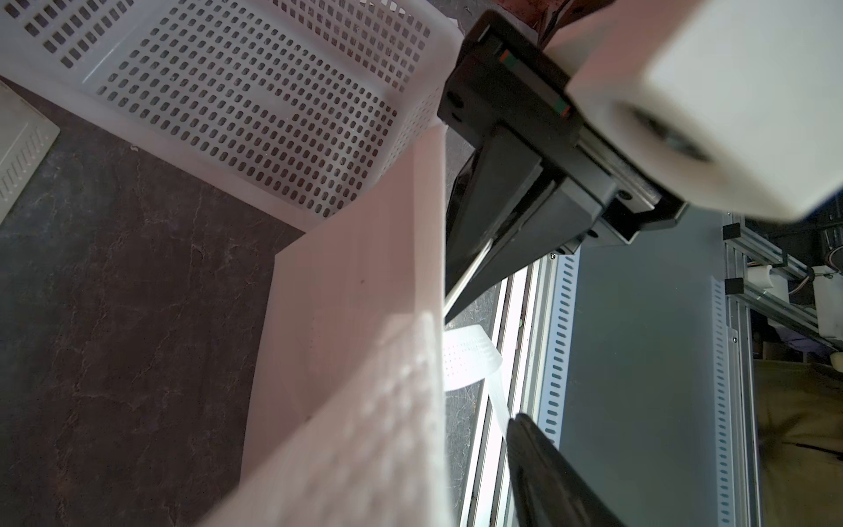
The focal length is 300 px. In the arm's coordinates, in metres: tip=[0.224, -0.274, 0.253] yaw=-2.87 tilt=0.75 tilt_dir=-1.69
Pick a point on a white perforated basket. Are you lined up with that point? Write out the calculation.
White perforated basket: pixel (282, 97)
Where the gripper would land if it went straight down: (342, 359)
Offset right in the picture: about -0.081 m
Offset up in the picture: about 0.273 m
Picture right, in the arm's axes = (cos(yaw), sin(yaw)) = (cos(-2.87), sin(-2.87)) = (-0.963, -0.268)
Picture up, in the arm's axes = (-sin(yaw), cos(yaw)) = (0.268, -0.963)
Move = offset right * picture right + offset up * picture up = -0.081 * (-0.963, -0.268) + 0.273 * (0.268, -0.963) = (0.151, -0.241) m
Target = tip + move = (0.224, -0.274) + (0.151, -0.241) = (0.375, -0.515) m
Distance to move = sqrt(0.151^2 + (-0.241)^2) = 0.284 m
Lined up (within 0.02 m)? 0.284 >= 0.02, so no
